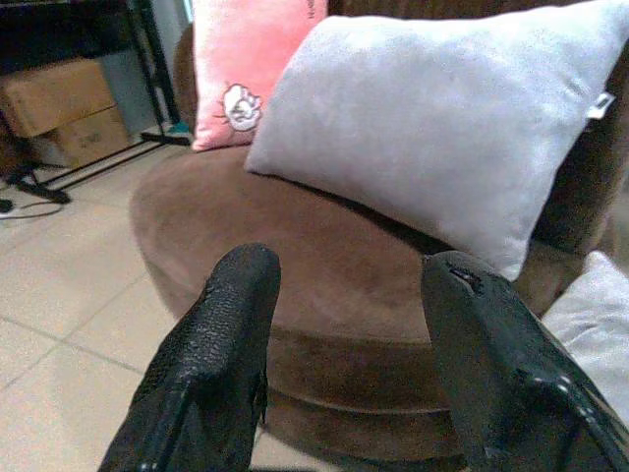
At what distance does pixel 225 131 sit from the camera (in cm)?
75.3

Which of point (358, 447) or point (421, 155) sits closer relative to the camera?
point (421, 155)

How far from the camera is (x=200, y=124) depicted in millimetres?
763

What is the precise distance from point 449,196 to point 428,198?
2.3 cm

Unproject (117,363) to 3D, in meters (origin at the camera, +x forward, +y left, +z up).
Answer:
(0.870, 0.442, -0.277)

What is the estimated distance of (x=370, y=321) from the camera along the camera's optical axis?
0.430 meters

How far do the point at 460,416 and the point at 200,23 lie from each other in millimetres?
804

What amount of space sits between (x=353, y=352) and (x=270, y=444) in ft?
1.145

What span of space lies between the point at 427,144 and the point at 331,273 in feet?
0.571

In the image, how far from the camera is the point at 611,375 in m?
0.332

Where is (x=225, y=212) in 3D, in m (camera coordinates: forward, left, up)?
(0.559, 0.131, 0.033)

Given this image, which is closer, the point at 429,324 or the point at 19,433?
the point at 429,324

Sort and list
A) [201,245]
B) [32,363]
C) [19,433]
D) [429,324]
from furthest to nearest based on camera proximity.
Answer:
1. [32,363]
2. [19,433]
3. [201,245]
4. [429,324]

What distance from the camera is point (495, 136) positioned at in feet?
1.197

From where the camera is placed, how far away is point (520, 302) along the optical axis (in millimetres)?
72

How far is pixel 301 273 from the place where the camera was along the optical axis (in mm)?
463

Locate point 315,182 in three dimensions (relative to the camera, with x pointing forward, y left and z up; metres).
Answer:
(0.537, 0.004, 0.072)

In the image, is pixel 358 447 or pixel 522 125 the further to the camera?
pixel 358 447

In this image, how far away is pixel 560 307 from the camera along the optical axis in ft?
1.325

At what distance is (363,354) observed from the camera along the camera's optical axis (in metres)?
0.446

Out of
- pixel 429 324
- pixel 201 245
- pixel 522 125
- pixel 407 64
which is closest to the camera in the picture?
pixel 429 324

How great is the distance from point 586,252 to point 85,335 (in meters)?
1.021

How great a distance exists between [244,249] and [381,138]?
367mm
